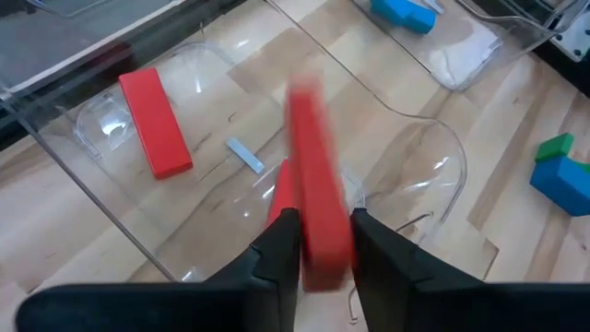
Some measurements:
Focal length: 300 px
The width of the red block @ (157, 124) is 2.9 cm.
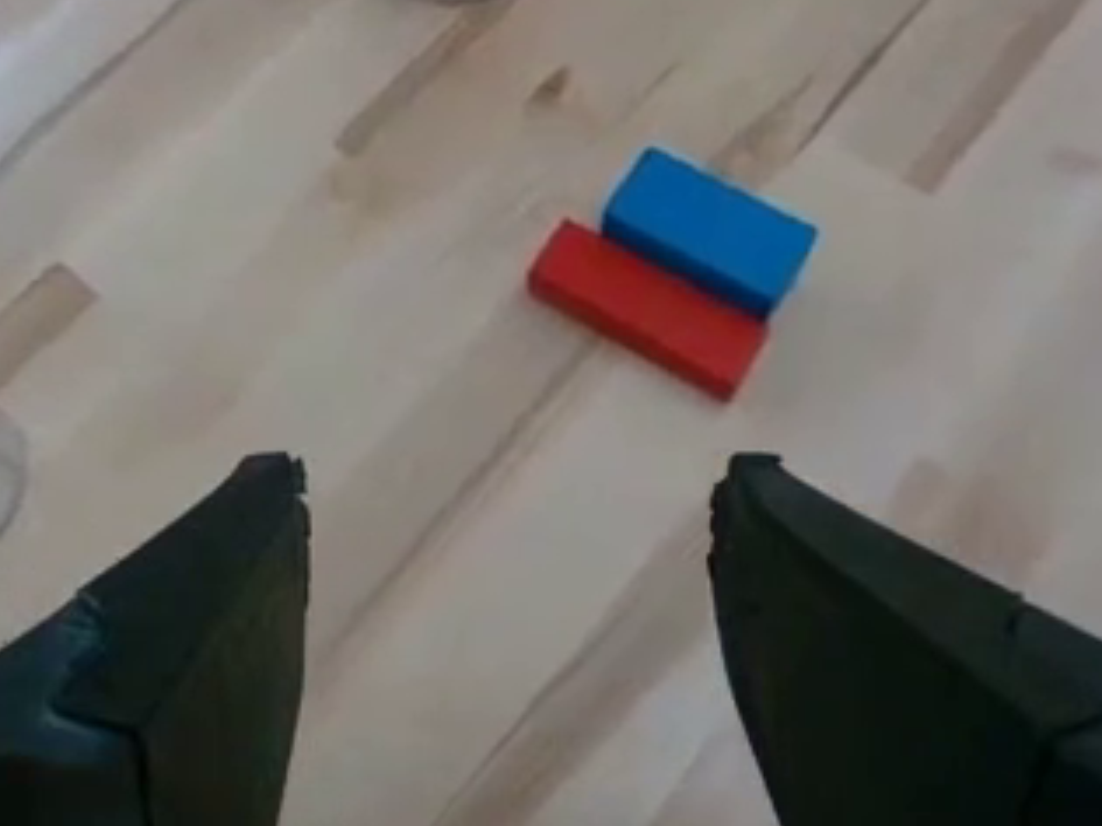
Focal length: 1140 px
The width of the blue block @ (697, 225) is 3.2 cm.
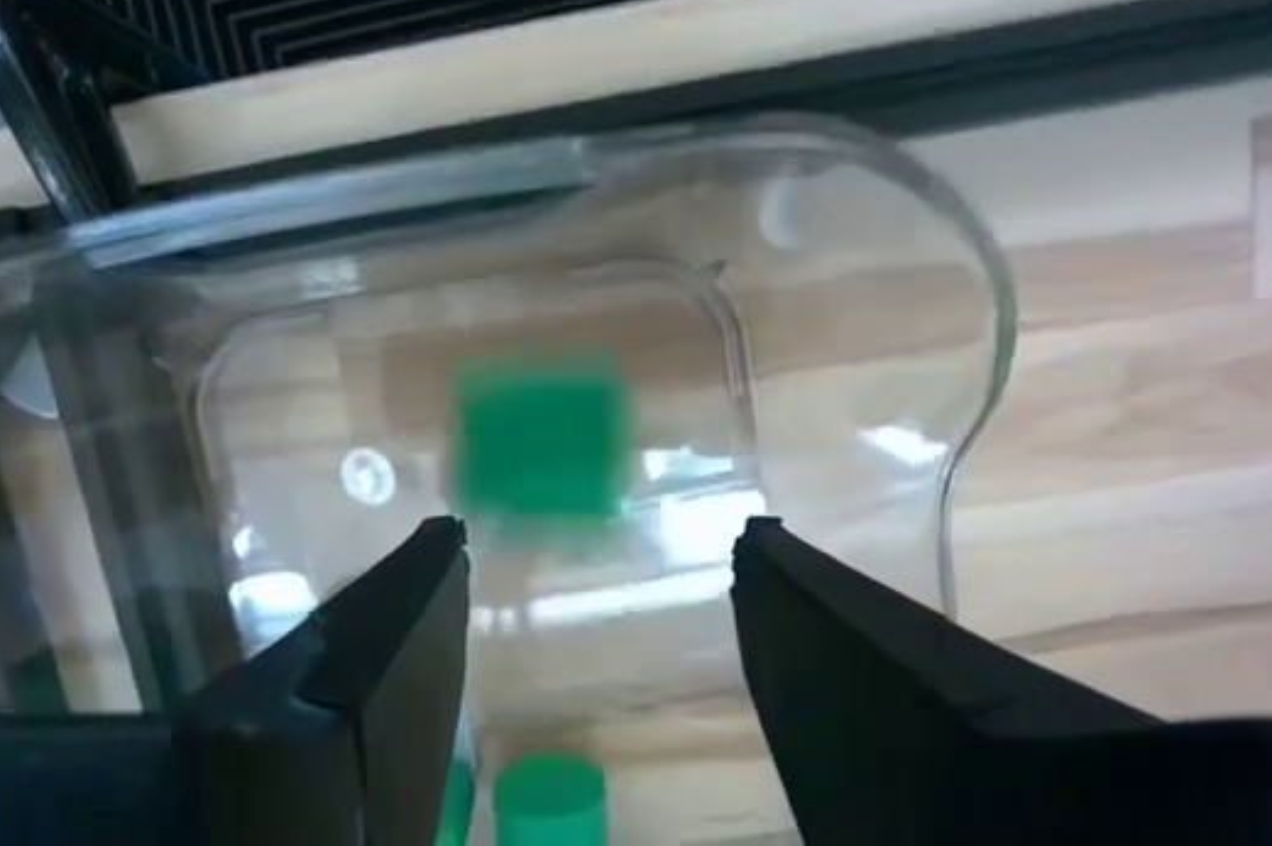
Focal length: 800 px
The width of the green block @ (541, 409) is 4.6 cm.
